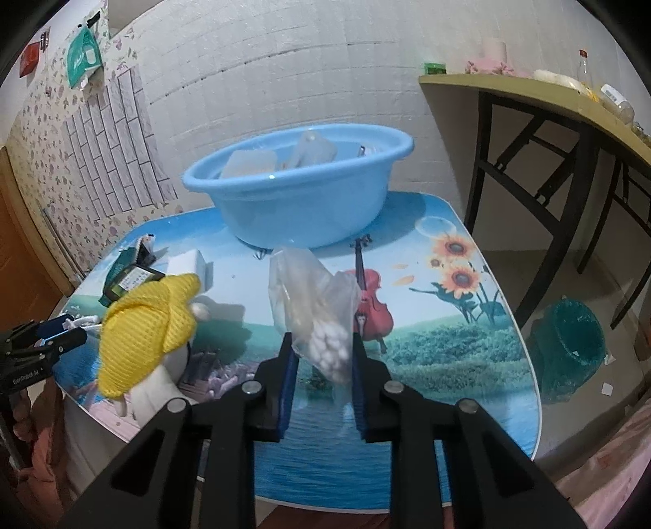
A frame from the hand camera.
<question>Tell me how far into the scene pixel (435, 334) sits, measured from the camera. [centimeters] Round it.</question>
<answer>~16 cm</answer>
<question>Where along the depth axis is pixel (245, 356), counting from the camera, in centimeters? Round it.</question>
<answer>~16 cm</answer>
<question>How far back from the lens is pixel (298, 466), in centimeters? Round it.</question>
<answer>~10 cm</answer>
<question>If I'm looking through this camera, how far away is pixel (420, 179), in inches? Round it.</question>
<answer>~29 in</answer>
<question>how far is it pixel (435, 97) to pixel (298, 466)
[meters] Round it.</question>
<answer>~0.84 m</answer>
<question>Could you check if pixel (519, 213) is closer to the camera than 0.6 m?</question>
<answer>Nope</answer>
